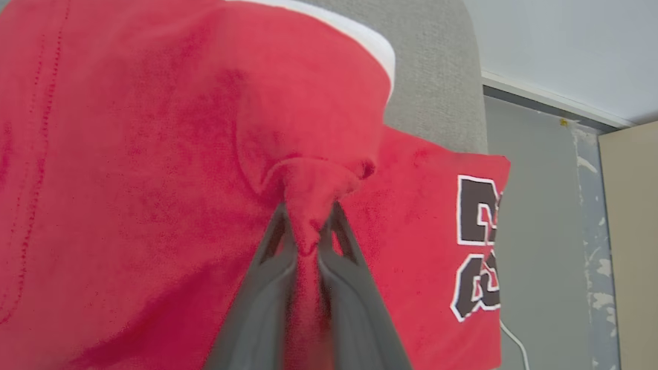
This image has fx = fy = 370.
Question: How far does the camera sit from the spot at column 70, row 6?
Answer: I'd estimate 184mm.

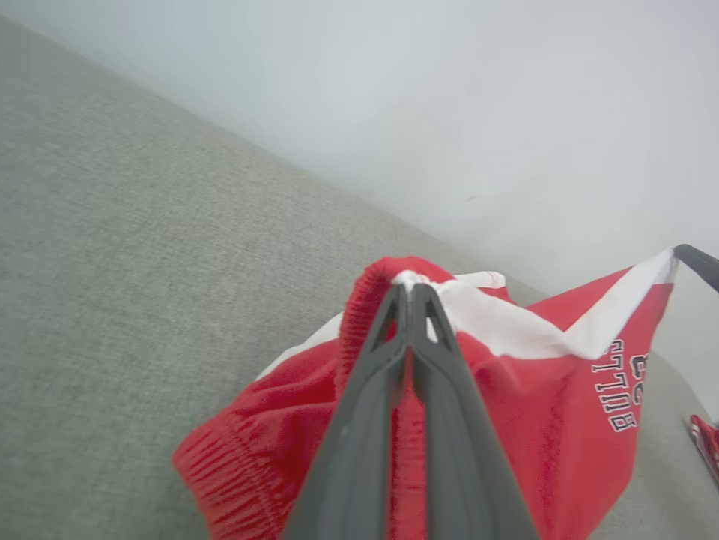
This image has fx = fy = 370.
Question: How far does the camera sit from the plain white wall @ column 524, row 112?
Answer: I'd estimate 411mm.

